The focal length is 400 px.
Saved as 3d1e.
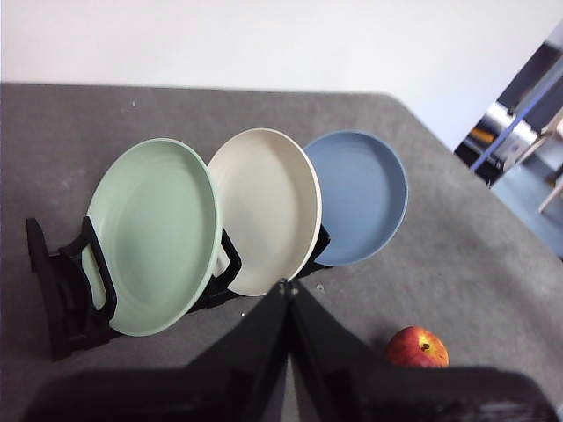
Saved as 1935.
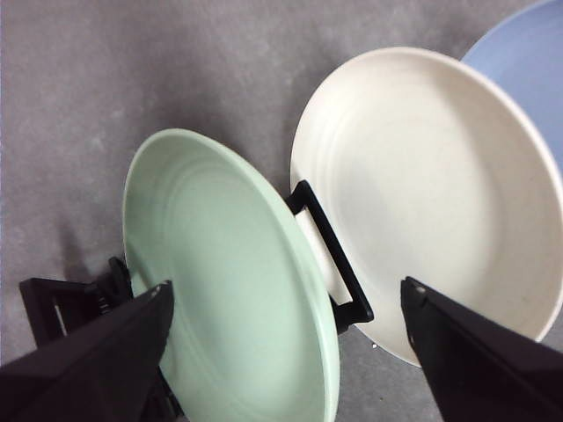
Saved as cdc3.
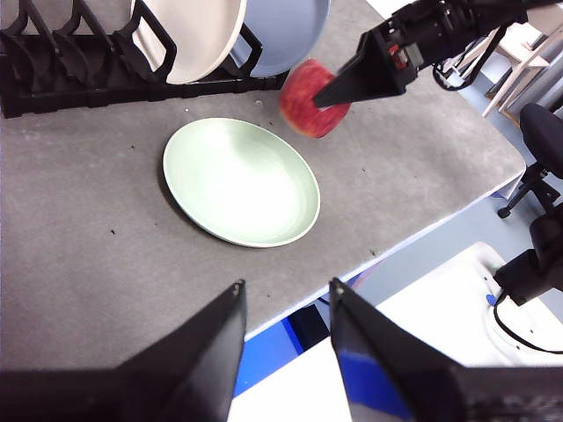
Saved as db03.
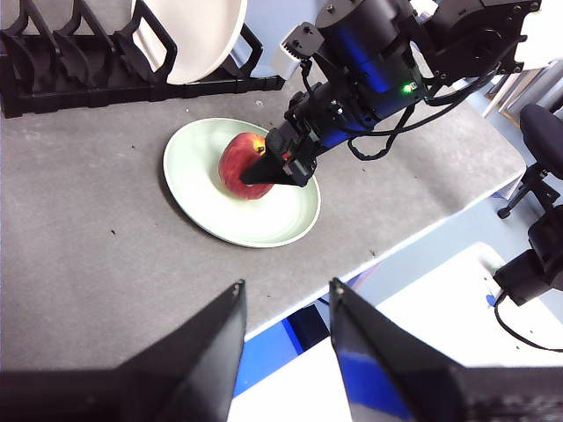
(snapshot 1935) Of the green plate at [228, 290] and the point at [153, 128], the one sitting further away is the point at [153, 128].
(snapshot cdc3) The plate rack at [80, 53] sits 48.2 cm from the camera.
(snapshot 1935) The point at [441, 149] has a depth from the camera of 23.3 cm.
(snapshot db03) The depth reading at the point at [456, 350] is 49.6 cm.
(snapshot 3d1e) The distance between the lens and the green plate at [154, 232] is 41.6 cm.
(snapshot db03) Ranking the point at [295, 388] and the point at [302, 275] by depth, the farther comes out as the point at [302, 275].
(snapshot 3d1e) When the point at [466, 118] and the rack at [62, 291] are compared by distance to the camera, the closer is the rack at [62, 291].
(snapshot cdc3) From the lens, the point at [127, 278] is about 37.6 cm away.
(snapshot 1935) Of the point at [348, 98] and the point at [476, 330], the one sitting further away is the point at [348, 98].
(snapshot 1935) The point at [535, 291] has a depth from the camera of 19.8 cm.
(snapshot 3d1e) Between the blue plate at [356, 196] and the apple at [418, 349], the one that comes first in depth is the apple.
